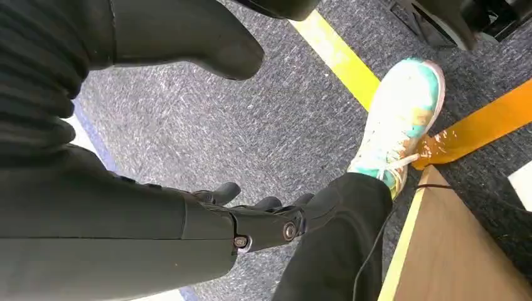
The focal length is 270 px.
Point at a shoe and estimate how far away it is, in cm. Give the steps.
Location: (407, 103)
Edges: (373, 177), (426, 61)
Size in the image = sqrt((426 - 373)^2 + (177 - 61)^2) = 128 px
Actual size ≈ 21.0 cm
Distance from the camera = focal length * actual size / size in the image = 270 * 21.0 / 128 = 44.3 cm
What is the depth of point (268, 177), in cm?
81.6
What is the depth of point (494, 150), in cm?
51.2
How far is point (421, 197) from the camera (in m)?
0.40
